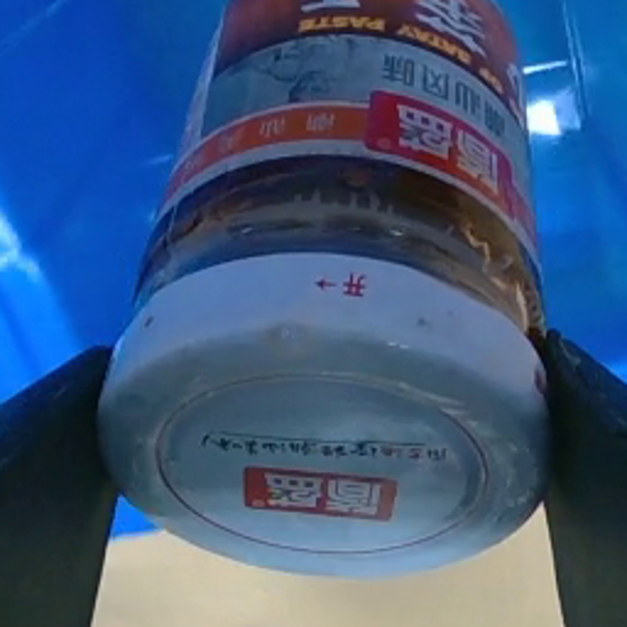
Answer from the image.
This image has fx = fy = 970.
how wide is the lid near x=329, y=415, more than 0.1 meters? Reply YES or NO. NO
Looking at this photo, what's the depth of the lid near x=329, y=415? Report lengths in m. 0.118 meters
